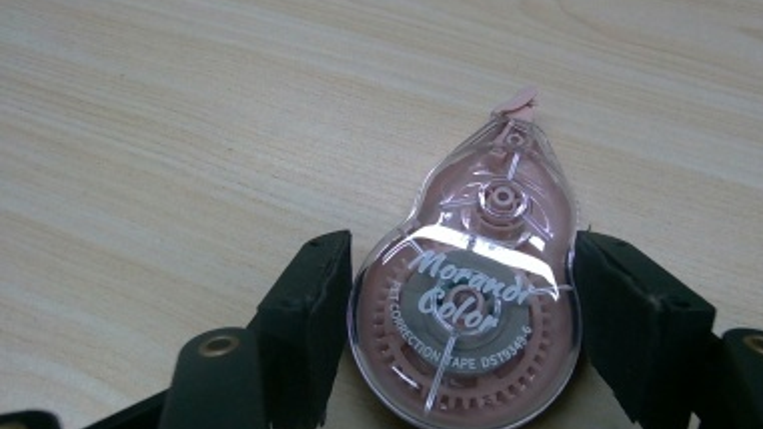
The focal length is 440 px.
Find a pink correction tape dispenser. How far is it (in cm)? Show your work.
Pixel: (471, 295)
Opposite edges: (408, 213), (580, 342)
Apparent span = sqrt((580 - 408)^2 + (342 - 213)^2) = 215 px
Real span ≈ 4.5 cm
Distance from the camera = focal length * real span / apparent span = 440 * 4.5 / 215 = 9.2 cm
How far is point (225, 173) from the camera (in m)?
0.131
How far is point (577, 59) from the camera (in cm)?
15.1
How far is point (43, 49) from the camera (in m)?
0.156
